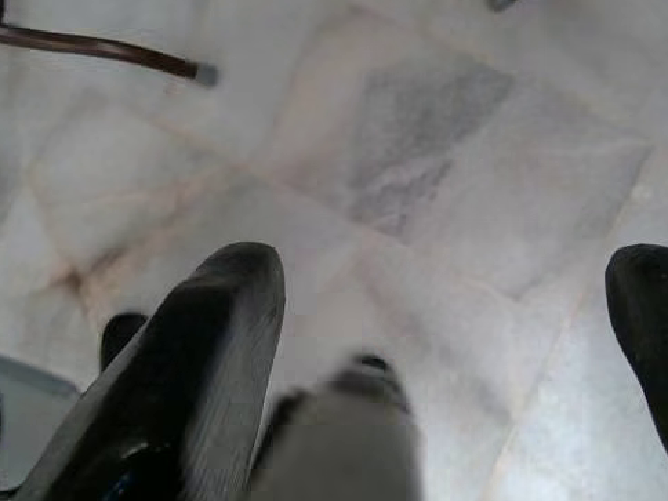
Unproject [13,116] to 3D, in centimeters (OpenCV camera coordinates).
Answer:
(-41.8, -17.5, 73.7)

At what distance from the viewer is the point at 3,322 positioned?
70.8 cm

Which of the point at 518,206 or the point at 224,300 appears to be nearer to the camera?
the point at 224,300

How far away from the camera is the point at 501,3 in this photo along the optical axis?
0.665m

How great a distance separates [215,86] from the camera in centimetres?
70.7

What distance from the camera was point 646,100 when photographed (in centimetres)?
64.4

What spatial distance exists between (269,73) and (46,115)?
297mm

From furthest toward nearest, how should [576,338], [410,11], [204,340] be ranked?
1. [410,11]
2. [576,338]
3. [204,340]

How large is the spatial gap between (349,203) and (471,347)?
221 millimetres

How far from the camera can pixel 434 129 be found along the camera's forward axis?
26.46 inches

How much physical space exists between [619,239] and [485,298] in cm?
17.2

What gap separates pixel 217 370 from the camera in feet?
0.208

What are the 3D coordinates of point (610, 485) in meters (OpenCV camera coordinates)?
(0.306, 0.259, 0.610)

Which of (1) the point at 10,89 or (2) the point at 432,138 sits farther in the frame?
(1) the point at 10,89

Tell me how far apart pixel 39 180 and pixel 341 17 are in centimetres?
43.8

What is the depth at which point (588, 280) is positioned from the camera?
24.90 inches

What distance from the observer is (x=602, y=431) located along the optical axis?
0.615 meters

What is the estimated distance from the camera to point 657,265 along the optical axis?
85 mm

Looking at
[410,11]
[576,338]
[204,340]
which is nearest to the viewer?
[204,340]

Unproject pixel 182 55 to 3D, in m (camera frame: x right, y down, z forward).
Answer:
(-0.195, -0.252, 0.718)

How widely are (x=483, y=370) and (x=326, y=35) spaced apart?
0.455m

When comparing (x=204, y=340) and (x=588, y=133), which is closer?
(x=204, y=340)

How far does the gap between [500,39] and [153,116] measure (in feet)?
1.470
